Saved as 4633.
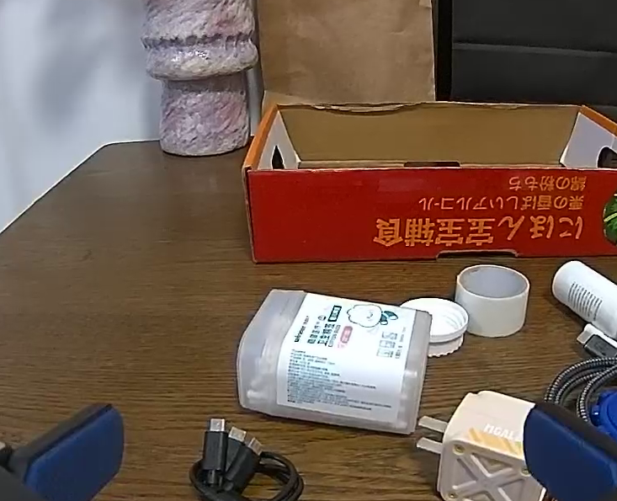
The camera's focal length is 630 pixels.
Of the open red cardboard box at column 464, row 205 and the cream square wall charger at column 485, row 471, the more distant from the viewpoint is the open red cardboard box.
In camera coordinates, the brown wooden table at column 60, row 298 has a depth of 16.6 in.
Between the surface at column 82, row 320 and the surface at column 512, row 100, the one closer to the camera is the surface at column 82, row 320.
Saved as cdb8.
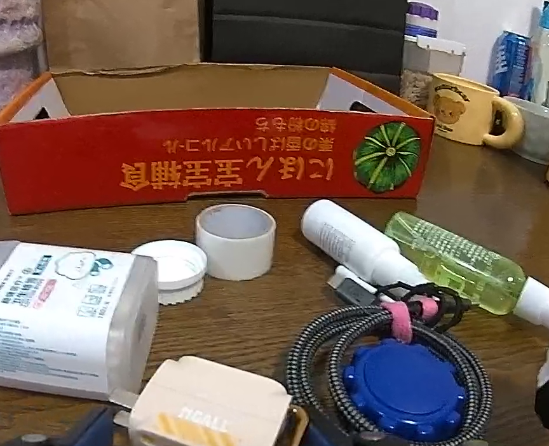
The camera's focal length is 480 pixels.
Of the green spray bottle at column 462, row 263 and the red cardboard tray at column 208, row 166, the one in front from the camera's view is the green spray bottle.
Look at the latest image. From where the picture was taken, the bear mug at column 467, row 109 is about 22.7 in away.
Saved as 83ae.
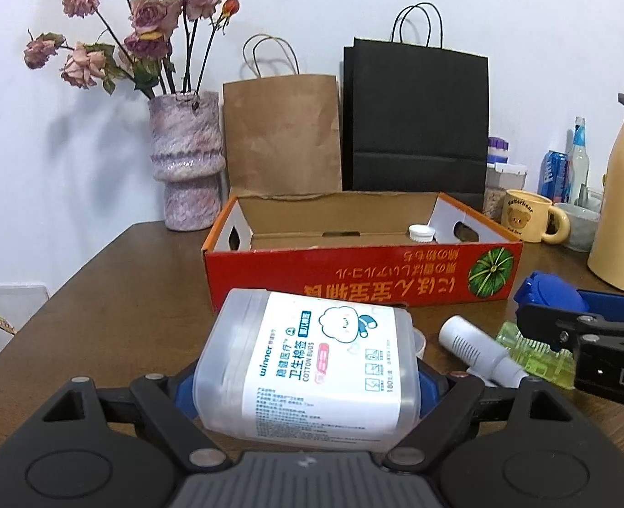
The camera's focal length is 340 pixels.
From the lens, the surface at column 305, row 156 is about 22.8 in away.
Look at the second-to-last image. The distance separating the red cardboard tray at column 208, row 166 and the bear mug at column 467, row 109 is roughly 15.9 in.
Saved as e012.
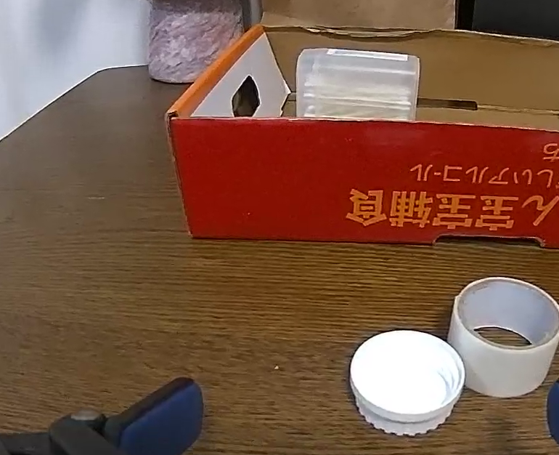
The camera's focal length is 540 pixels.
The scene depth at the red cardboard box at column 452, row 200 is 10.2 in.
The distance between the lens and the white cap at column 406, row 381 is 7.1 in.
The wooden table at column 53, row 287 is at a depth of 10.6 in.
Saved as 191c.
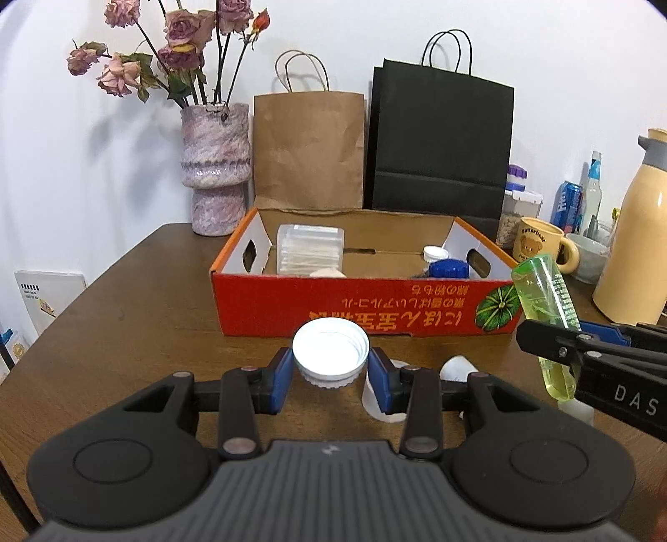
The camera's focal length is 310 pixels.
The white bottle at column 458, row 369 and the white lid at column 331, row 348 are 5.2 in apart.
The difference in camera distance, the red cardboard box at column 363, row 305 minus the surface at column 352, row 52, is -8.2 in.
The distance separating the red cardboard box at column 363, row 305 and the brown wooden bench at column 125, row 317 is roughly 10.8 in.
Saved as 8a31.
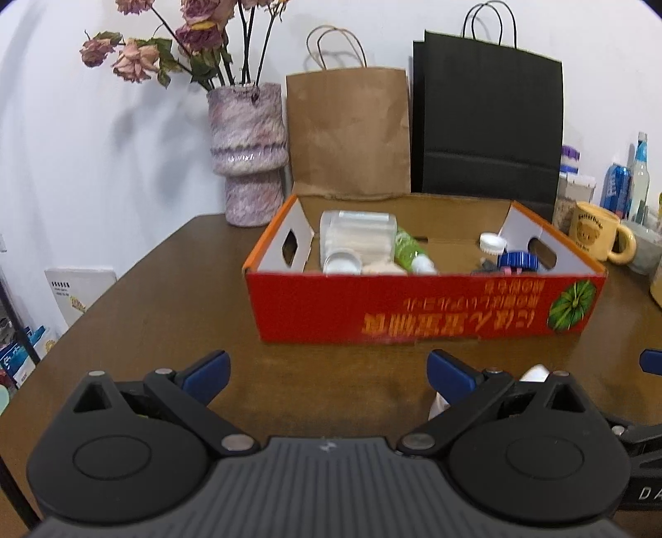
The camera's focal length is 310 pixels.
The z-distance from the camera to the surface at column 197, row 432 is 2.4 in.
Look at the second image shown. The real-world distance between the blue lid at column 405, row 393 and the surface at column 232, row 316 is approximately 3.8 in.
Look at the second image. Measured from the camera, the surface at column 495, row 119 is 23.6 in away.
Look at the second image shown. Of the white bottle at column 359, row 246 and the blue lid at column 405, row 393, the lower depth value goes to the blue lid.
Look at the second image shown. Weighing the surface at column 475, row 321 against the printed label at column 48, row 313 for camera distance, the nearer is the printed label at column 48, row 313.
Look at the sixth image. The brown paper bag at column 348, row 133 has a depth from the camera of 18.4 in.
